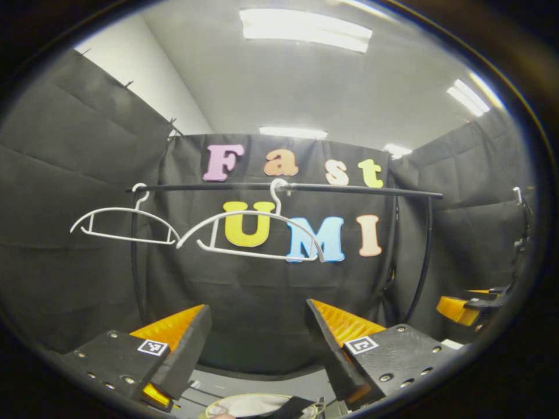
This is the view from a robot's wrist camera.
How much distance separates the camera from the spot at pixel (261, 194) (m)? 1.208 meters
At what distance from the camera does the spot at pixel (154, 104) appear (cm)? 121.1 centimeters
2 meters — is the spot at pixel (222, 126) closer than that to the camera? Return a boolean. false
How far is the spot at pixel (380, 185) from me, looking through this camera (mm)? 1320 millimeters
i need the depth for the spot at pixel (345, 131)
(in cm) 291.3 centimeters
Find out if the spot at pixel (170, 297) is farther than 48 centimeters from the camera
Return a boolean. true
